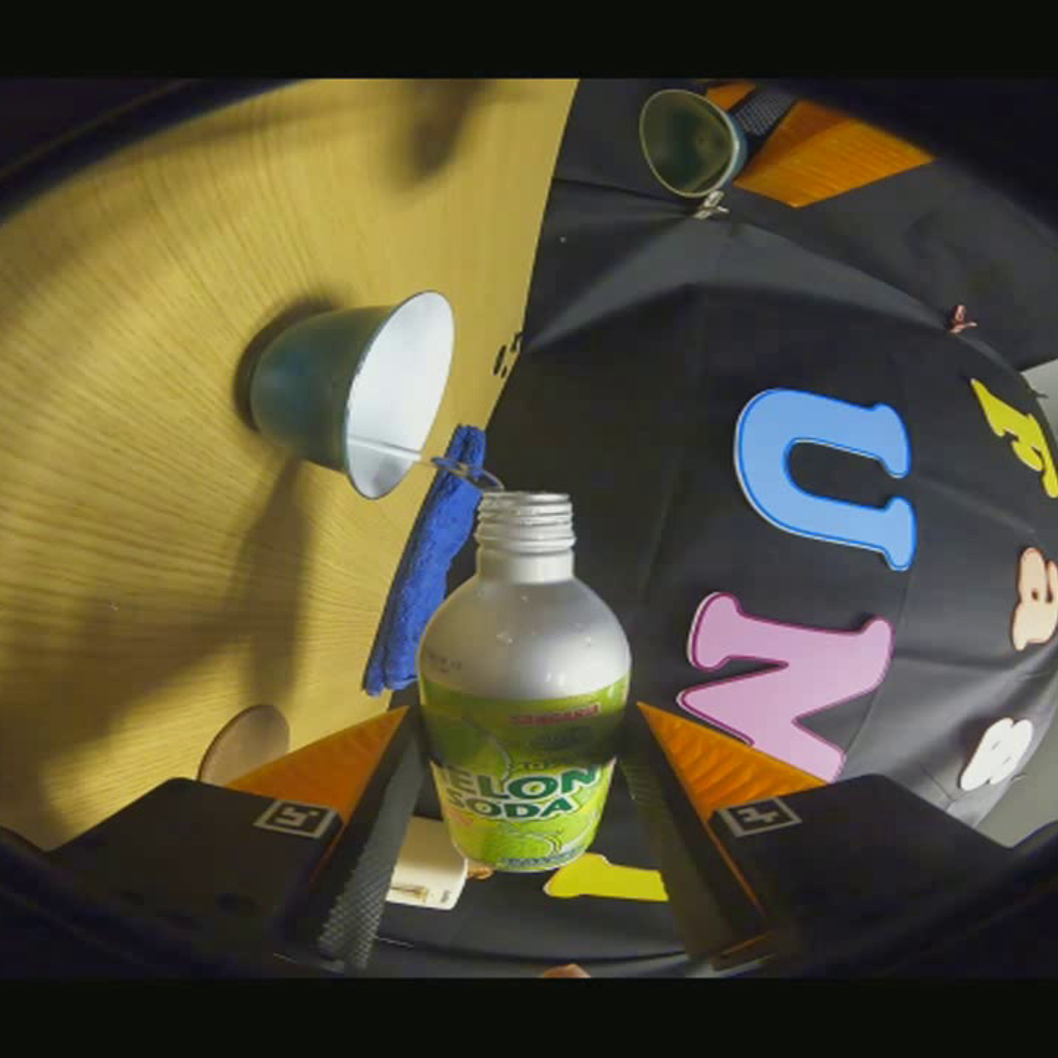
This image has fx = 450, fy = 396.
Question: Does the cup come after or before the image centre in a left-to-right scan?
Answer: Before.

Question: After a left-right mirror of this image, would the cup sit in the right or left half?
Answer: Right.

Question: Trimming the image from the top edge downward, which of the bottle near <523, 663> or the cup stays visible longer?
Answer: The bottle.

